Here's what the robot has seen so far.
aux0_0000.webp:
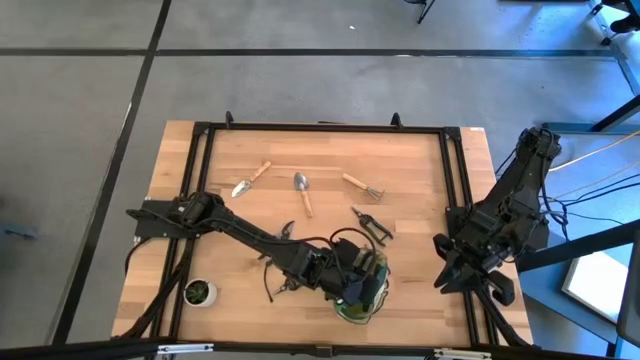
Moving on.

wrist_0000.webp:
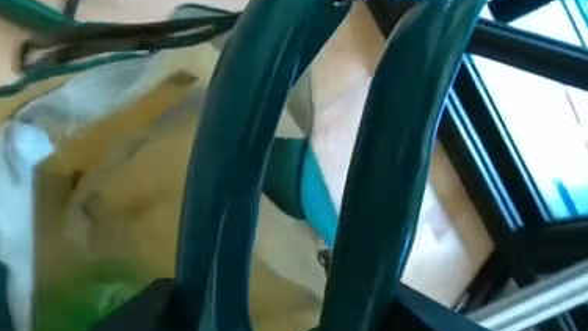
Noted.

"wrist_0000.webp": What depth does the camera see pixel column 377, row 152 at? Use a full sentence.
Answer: The depth at pixel column 377, row 152 is 8.3 centimeters.
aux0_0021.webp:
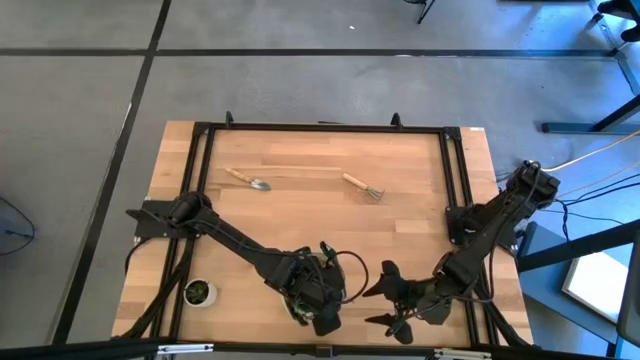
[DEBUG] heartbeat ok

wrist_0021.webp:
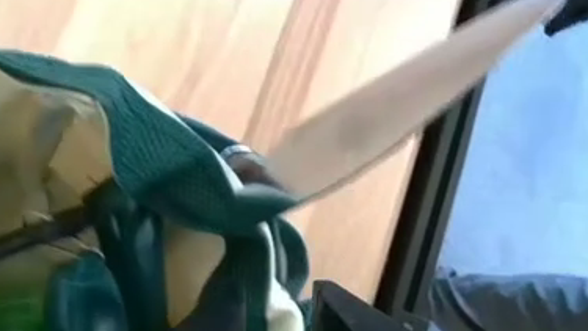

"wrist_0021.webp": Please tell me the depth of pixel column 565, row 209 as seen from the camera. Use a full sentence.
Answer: Measured from the camera, pixel column 565, row 209 is 148.1 centimeters away.
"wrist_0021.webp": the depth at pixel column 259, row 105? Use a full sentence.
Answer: Pixel column 259, row 105 lies at roughly 26.0 centimeters from the camera.
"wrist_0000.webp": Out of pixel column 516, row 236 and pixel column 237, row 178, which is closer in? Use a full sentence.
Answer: Of the two, pixel column 516, row 236 and pixel column 237, row 178, the one nearest the camera is pixel column 237, row 178.
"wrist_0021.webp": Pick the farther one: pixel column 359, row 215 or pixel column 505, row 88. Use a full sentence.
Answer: Comparing pixel column 359, row 215 with pixel column 505, row 88, the object at greater depth is pixel column 505, row 88.
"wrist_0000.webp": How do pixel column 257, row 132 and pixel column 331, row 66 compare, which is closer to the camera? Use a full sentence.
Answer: Weighing pixel column 257, row 132 against pixel column 331, row 66 for camera distance, the nearer is pixel column 257, row 132.
